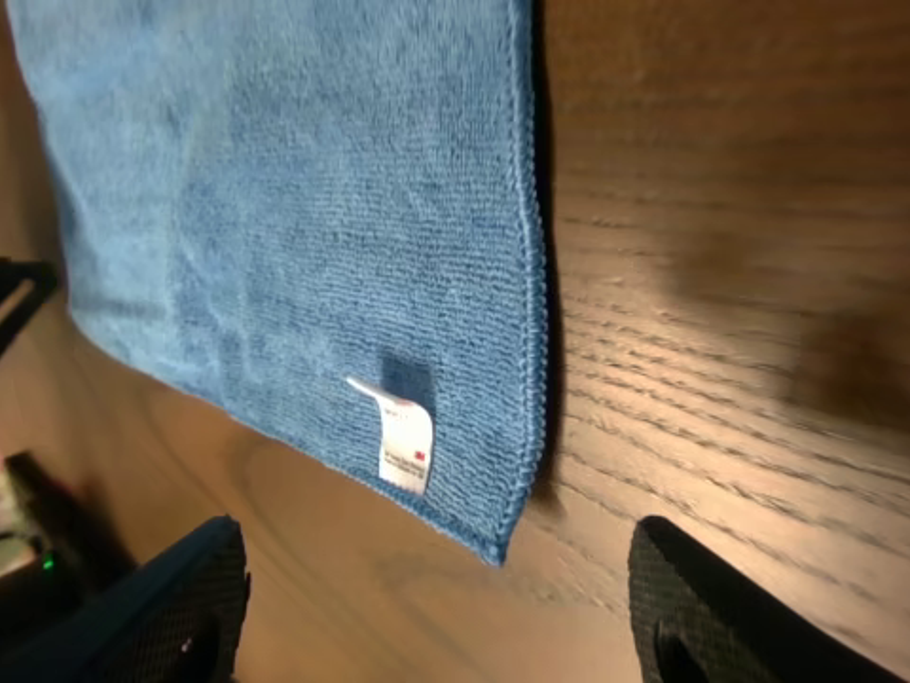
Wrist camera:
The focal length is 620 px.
Which is closer to the gripper's fingertips, the tag or the blue cloth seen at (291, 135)?
Options: the tag | the blue cloth
=> the tag
